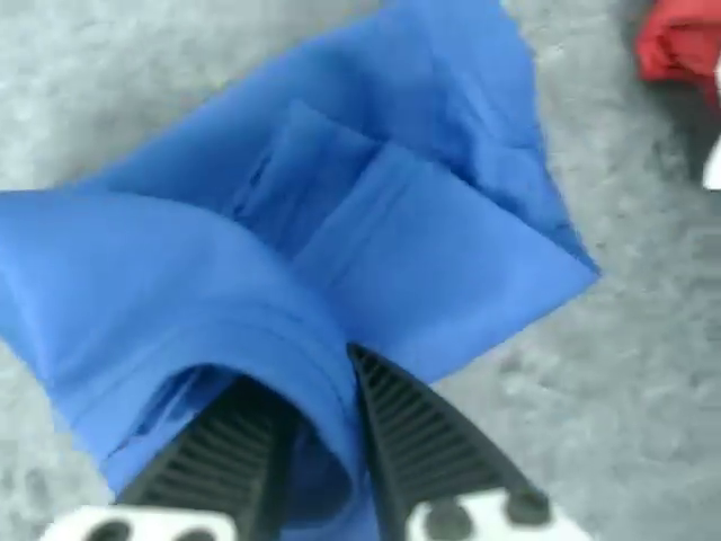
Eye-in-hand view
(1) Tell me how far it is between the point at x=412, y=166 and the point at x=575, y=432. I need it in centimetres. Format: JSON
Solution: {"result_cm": 12.4}
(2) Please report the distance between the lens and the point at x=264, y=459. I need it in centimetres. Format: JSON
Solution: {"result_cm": 9.1}
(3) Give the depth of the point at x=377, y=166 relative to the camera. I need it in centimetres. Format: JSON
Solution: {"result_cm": 16.8}
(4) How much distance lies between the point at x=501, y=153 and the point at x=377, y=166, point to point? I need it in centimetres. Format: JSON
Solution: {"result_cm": 4.1}
